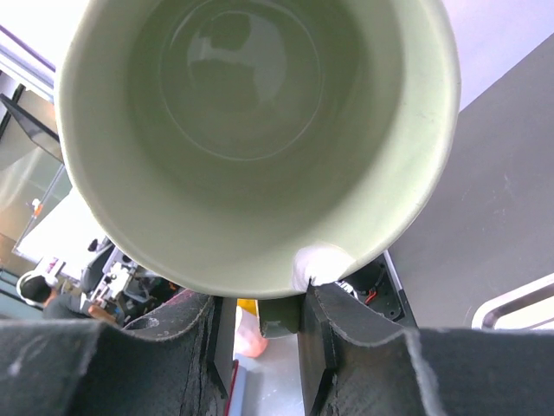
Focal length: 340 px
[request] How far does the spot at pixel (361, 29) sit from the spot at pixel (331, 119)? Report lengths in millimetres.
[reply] 40 millimetres
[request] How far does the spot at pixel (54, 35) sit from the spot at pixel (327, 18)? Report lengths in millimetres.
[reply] 756 millimetres
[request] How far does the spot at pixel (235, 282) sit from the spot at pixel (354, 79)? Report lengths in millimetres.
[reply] 88 millimetres
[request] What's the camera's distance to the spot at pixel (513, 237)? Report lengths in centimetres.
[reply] 44.6 centimetres
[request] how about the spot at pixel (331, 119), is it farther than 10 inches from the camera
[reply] no
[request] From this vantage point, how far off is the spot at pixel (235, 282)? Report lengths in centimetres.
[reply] 10.9 centimetres
